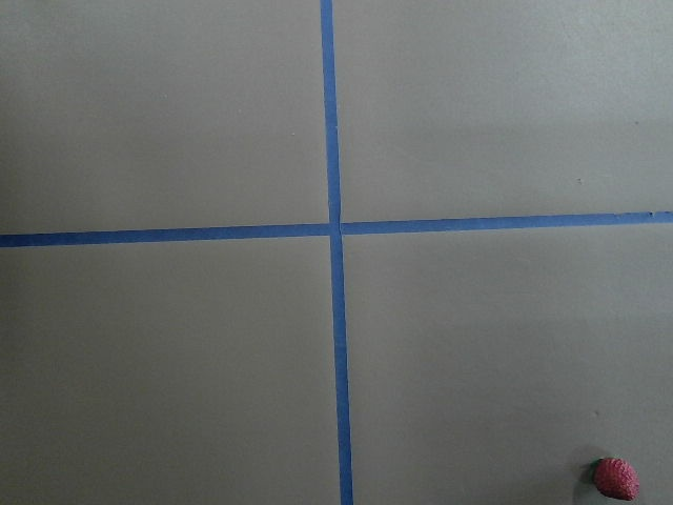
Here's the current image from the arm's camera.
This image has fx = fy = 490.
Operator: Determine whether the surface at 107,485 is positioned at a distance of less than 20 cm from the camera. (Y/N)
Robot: N
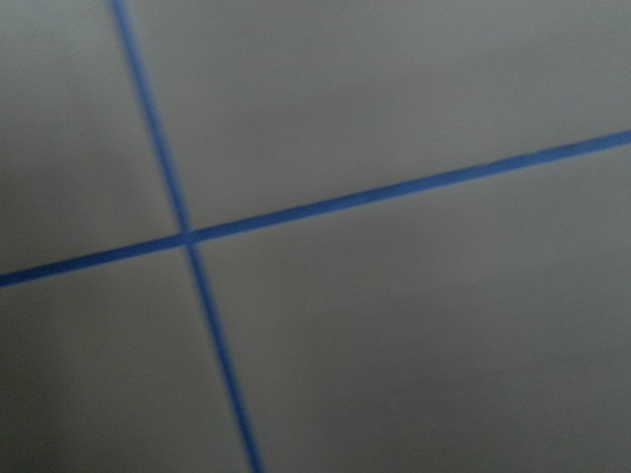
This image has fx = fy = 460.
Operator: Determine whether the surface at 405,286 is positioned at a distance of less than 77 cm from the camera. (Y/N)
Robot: Y
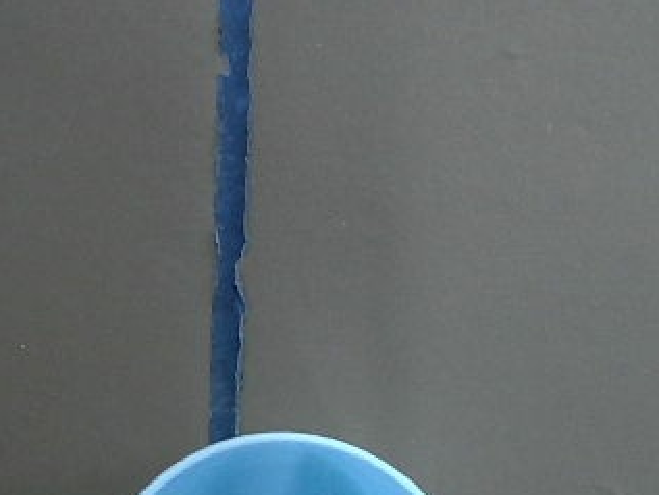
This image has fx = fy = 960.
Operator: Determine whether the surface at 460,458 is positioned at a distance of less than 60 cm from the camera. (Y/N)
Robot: Y
